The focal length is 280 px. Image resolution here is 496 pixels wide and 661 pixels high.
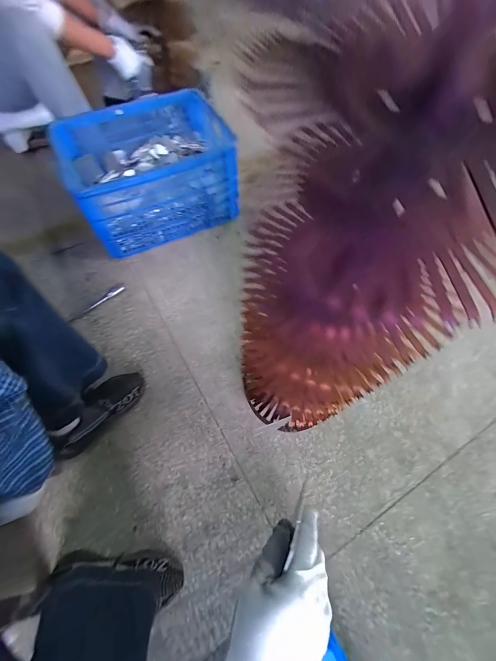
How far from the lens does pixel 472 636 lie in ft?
1.715

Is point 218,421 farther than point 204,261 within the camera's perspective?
No

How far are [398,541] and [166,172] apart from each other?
104.1 cm

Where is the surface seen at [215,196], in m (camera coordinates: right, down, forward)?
(-0.105, -0.426, 0.888)

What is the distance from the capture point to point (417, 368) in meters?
0.763

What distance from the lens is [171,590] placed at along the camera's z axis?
531 millimetres

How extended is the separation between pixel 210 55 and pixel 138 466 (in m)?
1.414

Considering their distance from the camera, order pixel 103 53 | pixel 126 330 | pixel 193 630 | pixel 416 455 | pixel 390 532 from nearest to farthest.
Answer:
pixel 193 630 < pixel 390 532 < pixel 416 455 < pixel 126 330 < pixel 103 53

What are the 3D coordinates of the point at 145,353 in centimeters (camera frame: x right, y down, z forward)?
(-28.3, 6.3, 77.0)

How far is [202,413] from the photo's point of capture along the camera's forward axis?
0.703m

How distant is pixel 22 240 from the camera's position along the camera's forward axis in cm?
94.5

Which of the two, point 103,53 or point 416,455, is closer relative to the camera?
point 416,455

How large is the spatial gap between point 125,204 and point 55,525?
78.4 centimetres

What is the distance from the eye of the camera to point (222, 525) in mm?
596

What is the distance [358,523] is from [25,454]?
637mm

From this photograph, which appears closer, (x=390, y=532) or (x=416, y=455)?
(x=390, y=532)

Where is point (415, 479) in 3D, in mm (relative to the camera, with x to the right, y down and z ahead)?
(384, 342, 639)

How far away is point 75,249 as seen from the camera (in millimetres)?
925

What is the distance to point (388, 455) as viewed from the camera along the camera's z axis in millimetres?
661

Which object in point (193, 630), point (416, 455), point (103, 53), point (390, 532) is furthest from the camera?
point (103, 53)

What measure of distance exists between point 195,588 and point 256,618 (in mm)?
458

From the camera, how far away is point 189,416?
0.699 m

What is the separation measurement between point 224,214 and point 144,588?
3.169 feet
